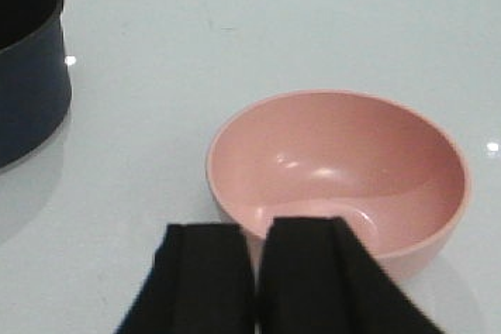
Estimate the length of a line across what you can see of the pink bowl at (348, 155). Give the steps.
True size ≈ 13.0 cm
Opposite edges: (209, 153), (465, 202)
Size in the image = √((465 - 209)² + (202 - 153)²) = 261 px
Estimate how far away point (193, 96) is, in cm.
50.9
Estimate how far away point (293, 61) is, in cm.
55.1
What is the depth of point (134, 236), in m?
0.395
